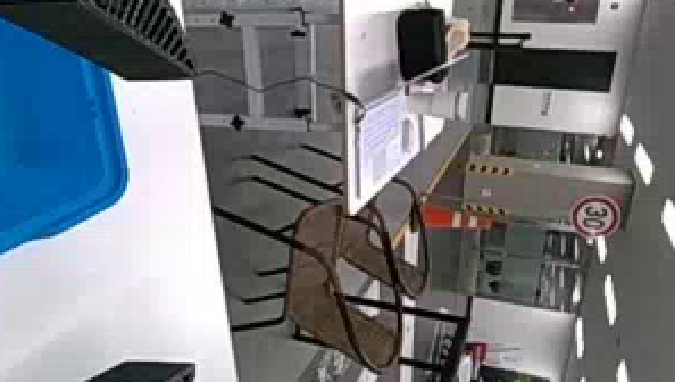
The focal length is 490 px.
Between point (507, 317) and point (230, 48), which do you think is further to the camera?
point (507, 317)

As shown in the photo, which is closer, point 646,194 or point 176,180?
point 176,180

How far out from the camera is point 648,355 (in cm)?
521.2

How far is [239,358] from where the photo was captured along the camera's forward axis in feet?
7.333

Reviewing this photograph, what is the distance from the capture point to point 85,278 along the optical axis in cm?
46.1

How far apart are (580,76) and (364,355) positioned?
9390mm

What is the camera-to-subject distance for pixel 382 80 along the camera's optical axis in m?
1.392

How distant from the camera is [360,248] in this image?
7.314ft

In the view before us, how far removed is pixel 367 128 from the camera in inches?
50.21

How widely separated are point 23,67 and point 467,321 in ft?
7.213

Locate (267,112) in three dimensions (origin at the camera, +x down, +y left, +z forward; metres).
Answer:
(-0.345, 0.305, 2.234)

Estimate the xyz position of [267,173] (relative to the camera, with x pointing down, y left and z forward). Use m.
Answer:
(-0.075, 0.316, 2.296)

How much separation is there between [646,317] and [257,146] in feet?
18.151

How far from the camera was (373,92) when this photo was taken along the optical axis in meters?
1.334

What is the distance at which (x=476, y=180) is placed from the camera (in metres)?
8.327

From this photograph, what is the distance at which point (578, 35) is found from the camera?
9121mm

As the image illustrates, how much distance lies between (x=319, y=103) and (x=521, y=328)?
9264 millimetres

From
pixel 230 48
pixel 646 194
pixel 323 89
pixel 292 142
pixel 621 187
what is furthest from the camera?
pixel 621 187

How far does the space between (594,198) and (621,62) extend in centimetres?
571.8

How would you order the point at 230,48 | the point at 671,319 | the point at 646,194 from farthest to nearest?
the point at 646,194 → the point at 671,319 → the point at 230,48

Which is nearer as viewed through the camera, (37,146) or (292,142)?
(37,146)

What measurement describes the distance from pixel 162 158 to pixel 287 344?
7.577 ft

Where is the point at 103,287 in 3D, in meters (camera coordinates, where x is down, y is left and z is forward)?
(0.093, 0.222, 0.482)
